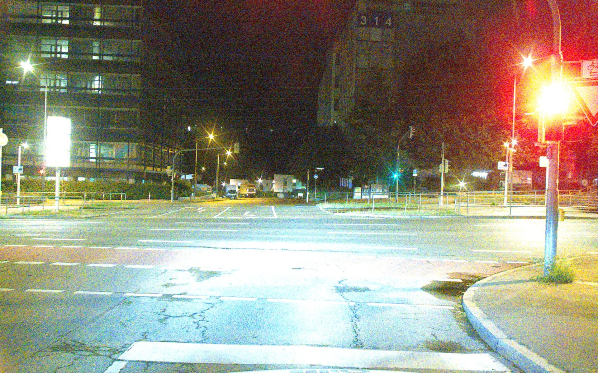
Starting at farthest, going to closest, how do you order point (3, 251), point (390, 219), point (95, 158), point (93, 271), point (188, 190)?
point (188, 190)
point (95, 158)
point (390, 219)
point (3, 251)
point (93, 271)

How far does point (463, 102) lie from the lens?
52.6m

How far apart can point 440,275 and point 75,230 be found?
12951mm

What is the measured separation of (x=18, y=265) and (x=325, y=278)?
5610 millimetres

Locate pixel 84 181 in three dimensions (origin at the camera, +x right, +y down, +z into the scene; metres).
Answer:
(-23.44, -0.19, 53.80)

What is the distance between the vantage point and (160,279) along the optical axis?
8156 millimetres

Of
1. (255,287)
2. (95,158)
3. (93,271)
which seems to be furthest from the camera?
(95,158)

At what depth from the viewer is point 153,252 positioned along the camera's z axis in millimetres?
11331

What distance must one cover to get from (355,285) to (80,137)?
57.8m

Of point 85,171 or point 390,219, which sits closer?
point 390,219

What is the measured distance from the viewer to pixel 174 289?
24.4 ft

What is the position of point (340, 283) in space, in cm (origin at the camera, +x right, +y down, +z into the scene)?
(60, 155, 817)

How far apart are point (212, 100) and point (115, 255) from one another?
2182 centimetres

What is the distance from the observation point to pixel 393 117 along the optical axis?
185 ft

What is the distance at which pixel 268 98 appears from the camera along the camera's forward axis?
3102 cm

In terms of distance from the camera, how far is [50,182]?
53532mm

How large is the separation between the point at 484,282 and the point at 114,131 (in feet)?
187

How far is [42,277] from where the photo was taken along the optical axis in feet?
26.4

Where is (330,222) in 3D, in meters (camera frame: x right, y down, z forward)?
(1.11, 1.53, 20.80)

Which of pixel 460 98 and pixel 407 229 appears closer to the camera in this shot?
pixel 407 229

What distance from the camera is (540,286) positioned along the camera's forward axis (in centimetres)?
802

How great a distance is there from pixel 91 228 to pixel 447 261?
484 inches

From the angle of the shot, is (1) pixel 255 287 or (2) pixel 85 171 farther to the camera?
(2) pixel 85 171
